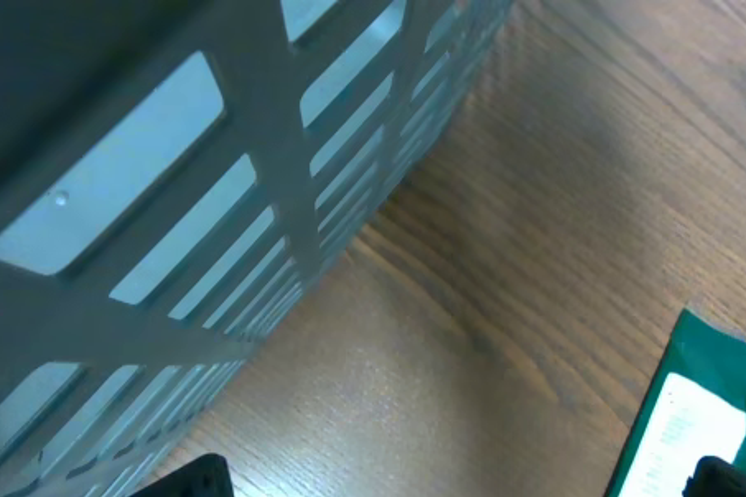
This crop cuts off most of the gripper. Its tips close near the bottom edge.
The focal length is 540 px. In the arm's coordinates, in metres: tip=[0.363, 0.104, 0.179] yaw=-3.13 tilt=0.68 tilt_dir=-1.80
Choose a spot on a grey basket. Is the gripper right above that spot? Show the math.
Grey basket: pixel (65, 306)
Spot straight below the gripper: (383, 434)
Error right in the image ≈ -0.049 m
Error up in the image ≈ 0.025 m
Image right, in the arm's axes = (cos(yaw), sin(yaw)) = (cos(-3.13), sin(-3.13)) = (-1.000, -0.012)
Image up, in the arm's axes = (-sin(yaw), cos(yaw)) = (0.012, -1.000)
Move = error right × image right + error up × image up = -0.049 × (-1.000, -0.012) + 0.025 × (0.012, -1.000) = (0.049, -0.024) m
Goal = tip + move = (0.363, 0.104) + (0.049, -0.024) = (0.412, 0.080) m
Length of the move = √(0.049² + (-0.024)²) = 0.055 m
Lined up (within 0.02 m)? 0.055 ≥ 0.02, so no
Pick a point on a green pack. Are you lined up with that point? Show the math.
Green pack: pixel (735, 408)
Spot straight below the gripper: (383, 434)
Error right in the image ≈ 0.198 m
Error up in the image ≈ 0.014 m
Image right, in the arm's axes = (cos(yaw), sin(yaw)) = (cos(-3.13), sin(-3.13)) = (-1.000, -0.012)
Image up, in the arm's axes = (-sin(yaw), cos(yaw)) = (0.012, -1.000)
Move = error right × image right + error up × image up = 0.198 × (-1.000, -0.012) + 0.014 × (0.012, -1.000) = (-0.198, -0.016) m
Goal = tip + move = (0.363, 0.104) + (-0.198, -0.016) = (0.165, 0.088) m
Length of the move = √((-0.198)² + (-0.016)²) = 0.199 m
Lined up (within 0.02 m)? 0.199 ≥ 0.02, so no
